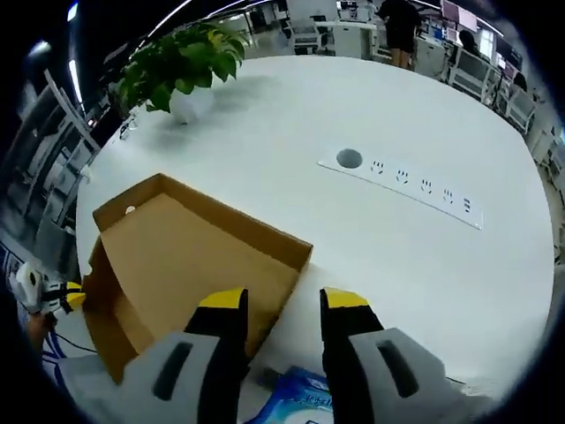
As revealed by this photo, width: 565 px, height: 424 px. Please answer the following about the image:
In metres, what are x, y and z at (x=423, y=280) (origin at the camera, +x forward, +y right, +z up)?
(0.160, 0.164, -0.084)

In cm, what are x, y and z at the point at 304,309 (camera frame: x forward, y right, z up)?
(18.0, 2.2, -11.0)

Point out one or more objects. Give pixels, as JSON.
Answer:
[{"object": "blue-and-white packet", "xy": [300, 405]}]

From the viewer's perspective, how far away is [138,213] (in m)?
0.24

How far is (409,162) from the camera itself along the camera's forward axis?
240 mm

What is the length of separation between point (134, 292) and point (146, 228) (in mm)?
115

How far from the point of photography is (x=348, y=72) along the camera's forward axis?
440 mm

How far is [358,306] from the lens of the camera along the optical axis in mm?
83

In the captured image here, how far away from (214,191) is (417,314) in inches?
13.27

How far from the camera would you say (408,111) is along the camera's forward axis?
11.91 inches

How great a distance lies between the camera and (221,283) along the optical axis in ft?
0.58

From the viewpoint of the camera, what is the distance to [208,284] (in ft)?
0.56

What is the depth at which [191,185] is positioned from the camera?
1.035 ft

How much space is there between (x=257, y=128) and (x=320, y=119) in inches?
5.11

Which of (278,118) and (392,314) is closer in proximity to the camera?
(392,314)

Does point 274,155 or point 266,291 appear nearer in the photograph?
point 266,291

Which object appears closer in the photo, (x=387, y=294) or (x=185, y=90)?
(x=387, y=294)

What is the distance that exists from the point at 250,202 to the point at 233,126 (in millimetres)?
221
